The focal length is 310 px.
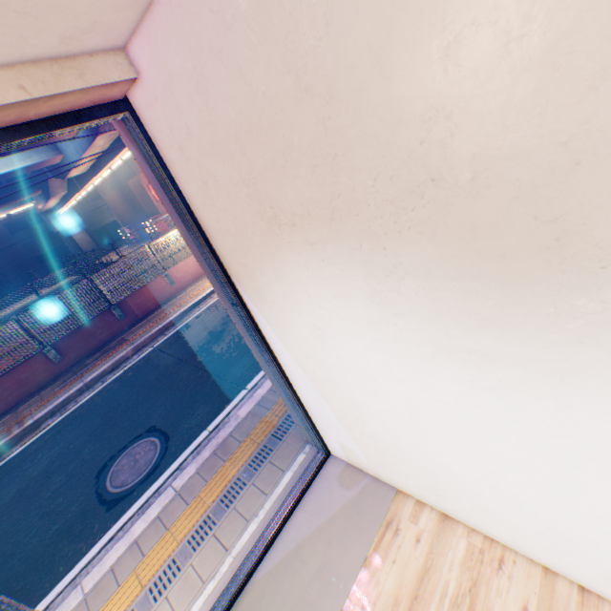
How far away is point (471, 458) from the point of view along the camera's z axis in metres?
2.23

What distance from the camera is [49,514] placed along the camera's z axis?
17.9 feet

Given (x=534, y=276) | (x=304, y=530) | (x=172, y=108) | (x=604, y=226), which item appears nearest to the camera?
(x=604, y=226)

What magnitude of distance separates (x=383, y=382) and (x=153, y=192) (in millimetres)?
32910

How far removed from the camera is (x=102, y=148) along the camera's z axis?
16.8 metres

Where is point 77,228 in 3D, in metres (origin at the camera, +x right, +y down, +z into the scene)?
(-26.83, -9.06, 36.00)

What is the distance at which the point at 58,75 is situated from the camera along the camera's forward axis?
64.7 inches

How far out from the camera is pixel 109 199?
119ft

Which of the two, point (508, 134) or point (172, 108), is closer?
point (508, 134)

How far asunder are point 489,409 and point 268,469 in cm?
334

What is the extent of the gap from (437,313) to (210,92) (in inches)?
67.4

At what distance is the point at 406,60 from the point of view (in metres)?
1.05

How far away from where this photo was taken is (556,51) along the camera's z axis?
0.84m

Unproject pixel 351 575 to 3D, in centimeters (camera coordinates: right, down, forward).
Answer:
(44, 258, 292)

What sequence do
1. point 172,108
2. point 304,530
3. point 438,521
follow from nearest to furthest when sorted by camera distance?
point 172,108 → point 438,521 → point 304,530

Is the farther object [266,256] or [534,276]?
[266,256]

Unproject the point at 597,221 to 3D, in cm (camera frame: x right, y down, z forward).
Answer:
(96, -27, 100)

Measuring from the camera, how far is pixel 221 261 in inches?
107

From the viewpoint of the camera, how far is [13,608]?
1940 mm

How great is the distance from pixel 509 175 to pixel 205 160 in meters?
1.75

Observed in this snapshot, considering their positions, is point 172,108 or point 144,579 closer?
point 172,108

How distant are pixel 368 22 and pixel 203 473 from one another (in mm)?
5295

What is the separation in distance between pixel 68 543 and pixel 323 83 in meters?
6.92
